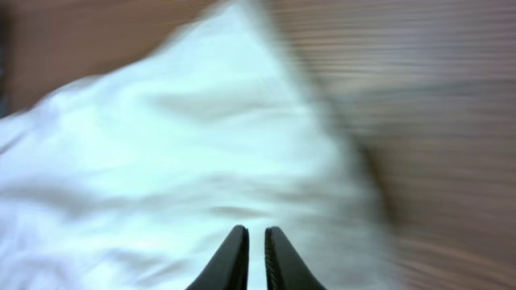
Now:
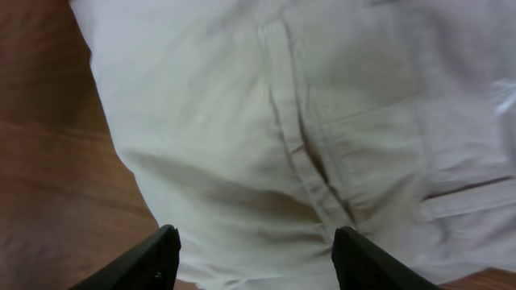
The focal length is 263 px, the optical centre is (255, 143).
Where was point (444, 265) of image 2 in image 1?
out of view
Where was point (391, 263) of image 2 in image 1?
on the gripper
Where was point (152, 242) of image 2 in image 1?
on the gripper
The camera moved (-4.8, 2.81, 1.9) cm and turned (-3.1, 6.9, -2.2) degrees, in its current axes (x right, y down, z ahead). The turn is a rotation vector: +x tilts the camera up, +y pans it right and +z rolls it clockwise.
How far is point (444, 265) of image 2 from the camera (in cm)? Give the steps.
Same point in image 1: out of view, so can't triangulate
Estimated depth ~ 19.9 cm
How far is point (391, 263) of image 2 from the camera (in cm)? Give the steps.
Same point in image 1: it moves with the camera, so can't triangulate
Estimated depth ~ 6.6 cm
